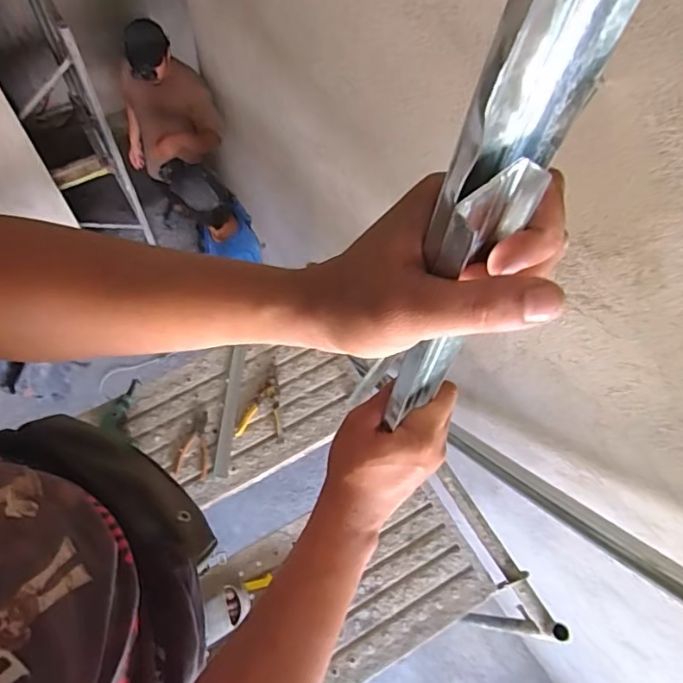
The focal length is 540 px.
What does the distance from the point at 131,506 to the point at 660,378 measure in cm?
114.5

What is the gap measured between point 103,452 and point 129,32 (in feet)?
7.52

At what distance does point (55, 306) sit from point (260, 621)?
0.26m

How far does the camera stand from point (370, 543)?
0.41m

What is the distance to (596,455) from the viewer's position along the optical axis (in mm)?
1582

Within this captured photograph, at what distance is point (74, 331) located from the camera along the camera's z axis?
0.30 metres

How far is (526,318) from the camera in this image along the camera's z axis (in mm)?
211

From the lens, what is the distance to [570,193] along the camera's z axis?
3.773 feet

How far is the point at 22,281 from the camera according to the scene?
0.29 m

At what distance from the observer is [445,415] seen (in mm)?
398

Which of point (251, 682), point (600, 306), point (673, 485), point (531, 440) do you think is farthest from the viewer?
point (531, 440)

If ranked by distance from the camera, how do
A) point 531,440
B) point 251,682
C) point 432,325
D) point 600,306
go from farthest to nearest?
point 531,440 → point 600,306 → point 251,682 → point 432,325

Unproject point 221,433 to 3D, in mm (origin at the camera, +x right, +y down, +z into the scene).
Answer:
(-339, 257, 1500)

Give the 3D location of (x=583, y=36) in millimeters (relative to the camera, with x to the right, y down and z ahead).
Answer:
(69, -88, 161)

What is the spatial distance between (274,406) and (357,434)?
114.7 cm

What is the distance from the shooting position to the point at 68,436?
0.57 meters

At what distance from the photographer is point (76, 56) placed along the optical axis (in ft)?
7.60

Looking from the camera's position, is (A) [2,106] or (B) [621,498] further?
(A) [2,106]

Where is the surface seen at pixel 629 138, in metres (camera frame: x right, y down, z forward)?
(0.513, -0.363, 1.004)

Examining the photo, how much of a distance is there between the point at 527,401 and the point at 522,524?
2.383 ft

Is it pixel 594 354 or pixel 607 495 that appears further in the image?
pixel 607 495

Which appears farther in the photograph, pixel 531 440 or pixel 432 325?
pixel 531 440

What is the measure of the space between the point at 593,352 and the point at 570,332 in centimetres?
7.0
